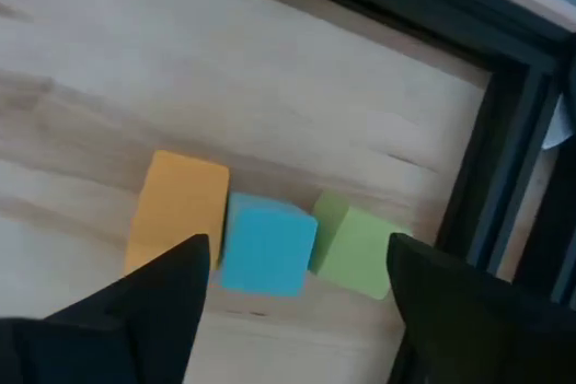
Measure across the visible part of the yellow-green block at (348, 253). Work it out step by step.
True size ≈ 2.9 cm
Endpoints: (338, 285), (364, 210)
Apparent size = √((364 - 338)² + (285 - 210)²) = 79 px
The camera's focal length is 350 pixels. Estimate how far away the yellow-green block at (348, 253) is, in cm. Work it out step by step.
Distance from the camera = focal length × true size / apparent size = 350 × 2.9 / 79 = 12.8 cm
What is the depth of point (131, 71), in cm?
12.8
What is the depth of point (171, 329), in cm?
7.5
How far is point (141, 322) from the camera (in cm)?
6.2
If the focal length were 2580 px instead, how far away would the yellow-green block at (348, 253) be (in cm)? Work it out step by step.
Distance from the camera = focal length × true size / apparent size = 2580 × 2.9 / 79 = 94.7 cm
